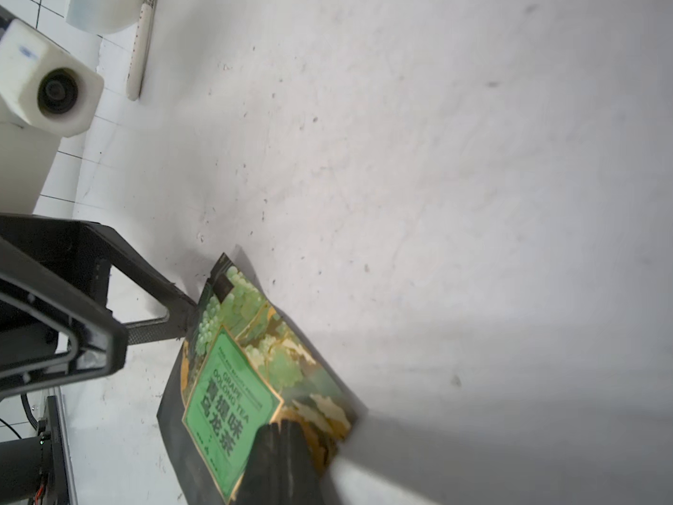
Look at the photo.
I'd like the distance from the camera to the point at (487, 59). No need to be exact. approx. 7 cm
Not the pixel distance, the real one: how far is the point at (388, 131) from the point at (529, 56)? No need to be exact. approx. 3 cm
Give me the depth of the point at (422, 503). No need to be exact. approx. 7 cm
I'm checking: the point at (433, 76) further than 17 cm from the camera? no
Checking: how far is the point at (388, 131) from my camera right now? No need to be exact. approx. 9 cm
